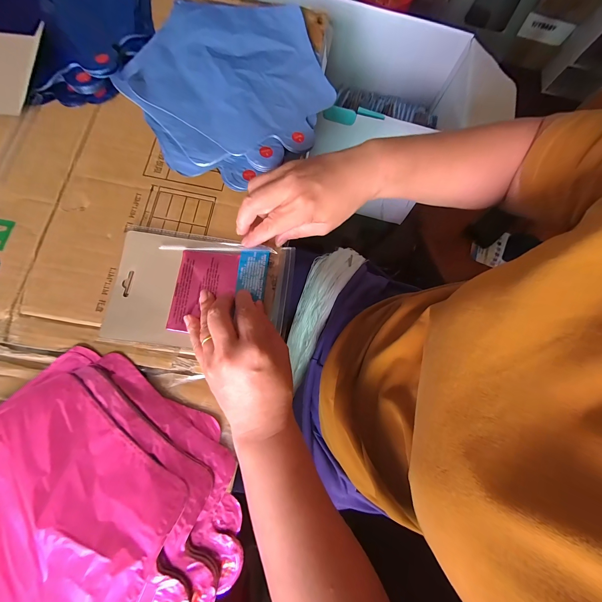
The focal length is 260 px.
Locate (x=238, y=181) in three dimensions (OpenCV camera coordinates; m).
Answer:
(-0.072, -0.136, 0.298)

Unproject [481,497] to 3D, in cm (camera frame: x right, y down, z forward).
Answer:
(9.7, 10.6, 14.0)

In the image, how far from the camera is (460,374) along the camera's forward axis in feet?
0.592

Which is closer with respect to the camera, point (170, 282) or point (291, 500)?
point (291, 500)

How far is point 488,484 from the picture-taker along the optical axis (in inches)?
5.52

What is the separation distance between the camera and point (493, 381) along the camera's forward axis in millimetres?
166

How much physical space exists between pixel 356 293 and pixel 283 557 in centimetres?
32.4

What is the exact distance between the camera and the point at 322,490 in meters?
0.218

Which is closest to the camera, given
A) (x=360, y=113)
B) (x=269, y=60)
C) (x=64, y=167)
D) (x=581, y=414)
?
(x=581, y=414)

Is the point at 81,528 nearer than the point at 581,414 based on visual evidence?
No

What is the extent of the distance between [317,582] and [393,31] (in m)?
0.825

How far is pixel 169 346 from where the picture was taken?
0.857ft

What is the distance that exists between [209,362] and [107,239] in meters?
0.186

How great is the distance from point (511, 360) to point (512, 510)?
0.080 metres

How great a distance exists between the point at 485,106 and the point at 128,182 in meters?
0.666

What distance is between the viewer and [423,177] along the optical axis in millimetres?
255

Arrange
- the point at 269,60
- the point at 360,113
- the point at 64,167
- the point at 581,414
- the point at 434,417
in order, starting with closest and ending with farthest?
the point at 581,414 < the point at 434,417 < the point at 64,167 < the point at 269,60 < the point at 360,113

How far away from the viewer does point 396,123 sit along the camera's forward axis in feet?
1.483

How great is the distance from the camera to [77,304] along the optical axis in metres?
0.263

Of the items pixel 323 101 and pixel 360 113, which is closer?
pixel 323 101

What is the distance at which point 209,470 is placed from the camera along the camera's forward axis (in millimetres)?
235

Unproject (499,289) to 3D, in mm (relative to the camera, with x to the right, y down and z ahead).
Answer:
(139, -8, 183)

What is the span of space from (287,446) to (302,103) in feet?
1.255
